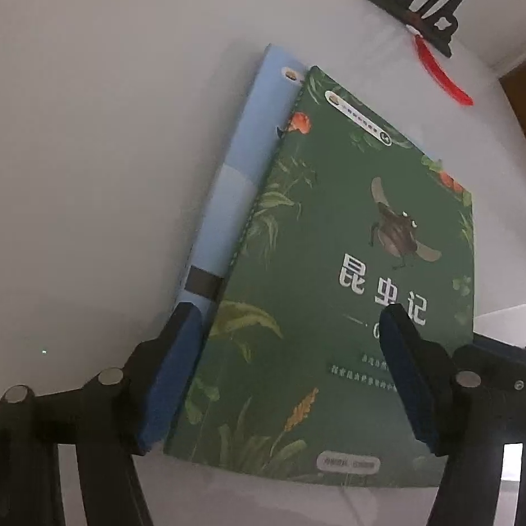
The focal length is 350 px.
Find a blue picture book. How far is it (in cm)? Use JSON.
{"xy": [279, 77], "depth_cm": 19.5}
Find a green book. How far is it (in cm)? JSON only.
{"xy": [358, 224], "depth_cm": 17.4}
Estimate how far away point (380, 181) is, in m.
0.196
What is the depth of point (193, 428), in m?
0.101
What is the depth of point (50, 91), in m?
0.128
